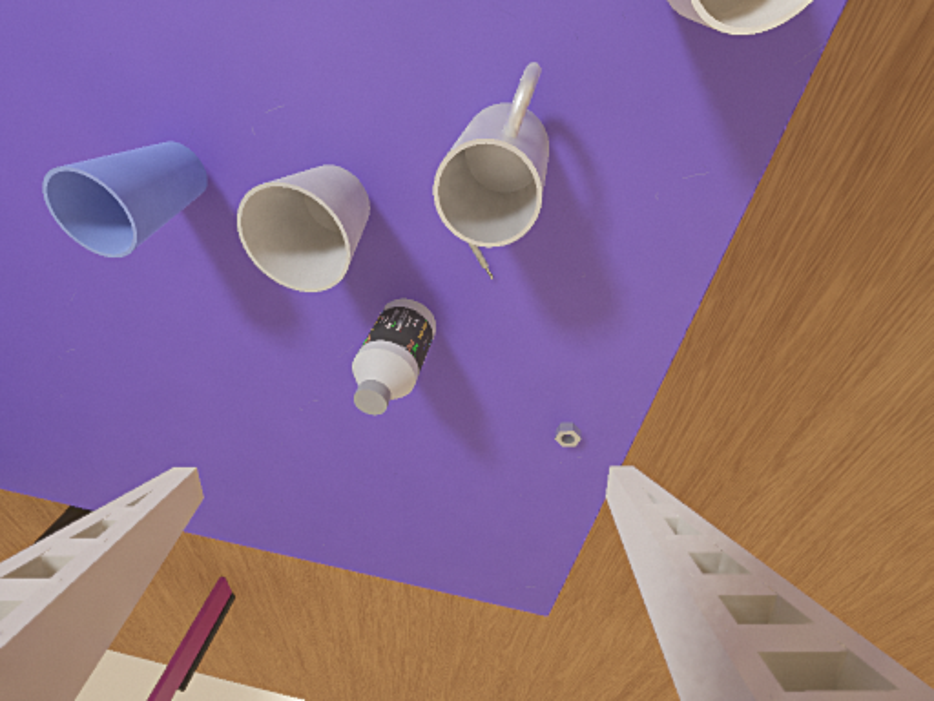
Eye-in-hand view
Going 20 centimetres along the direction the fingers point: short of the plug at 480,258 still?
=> Yes.
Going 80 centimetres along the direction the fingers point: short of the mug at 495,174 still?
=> No.
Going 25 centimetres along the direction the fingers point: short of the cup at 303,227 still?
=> Yes.
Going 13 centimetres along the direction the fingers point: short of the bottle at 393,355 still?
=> Yes.
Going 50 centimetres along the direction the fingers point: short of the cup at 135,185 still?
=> No.
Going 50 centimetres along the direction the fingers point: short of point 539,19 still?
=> No.
